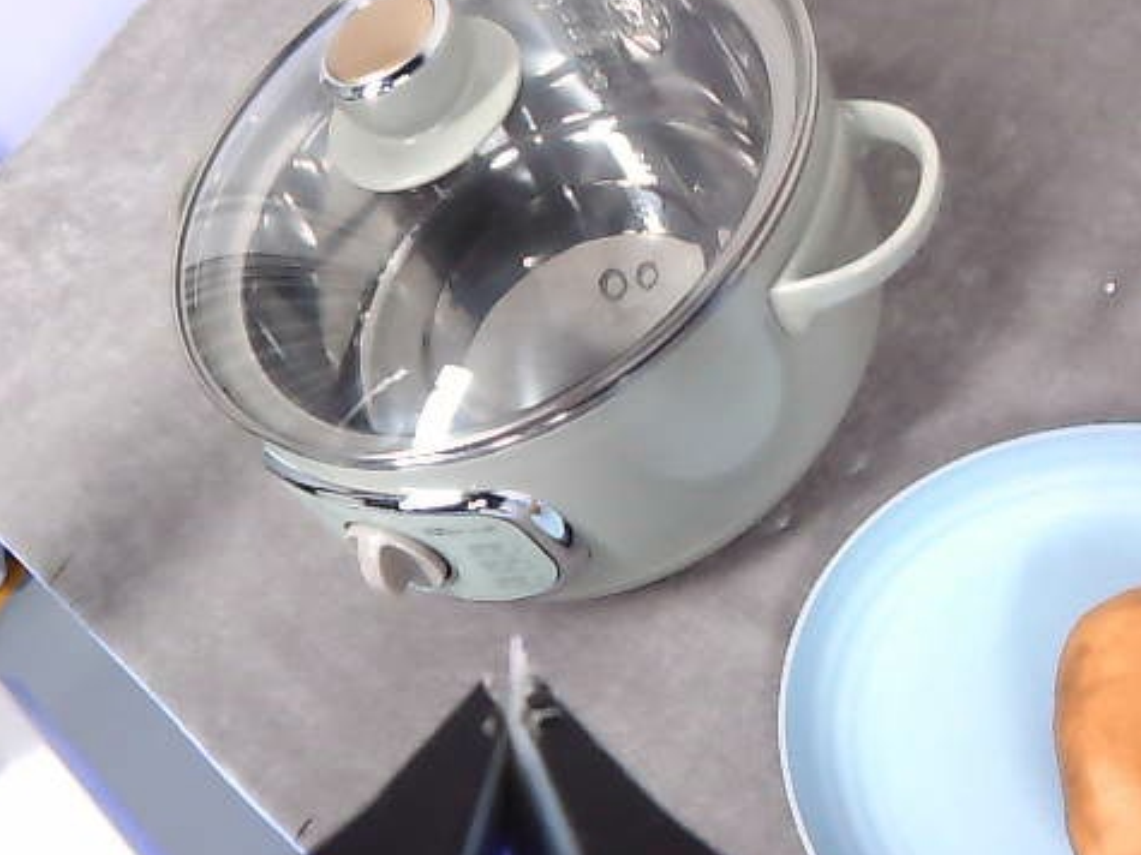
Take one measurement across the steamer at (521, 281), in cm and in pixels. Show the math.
True span ≈ 22.3 cm
Edges: (292, 487), (811, 22)
Span in pixels = √((811 - 292)² + (487 - 22)²) = 697 px
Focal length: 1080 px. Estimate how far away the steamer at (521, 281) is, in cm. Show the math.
Distance = focal length × true span / span in pixels = 1080 × 22.3 / 697 = 34.6 cm
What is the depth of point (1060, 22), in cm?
46.2
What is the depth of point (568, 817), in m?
0.09
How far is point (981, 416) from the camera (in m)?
0.40
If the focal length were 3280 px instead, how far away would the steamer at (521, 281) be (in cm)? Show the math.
Distance = focal length × true span / span in pixels = 3280 × 22.3 / 697 = 104.9 cm
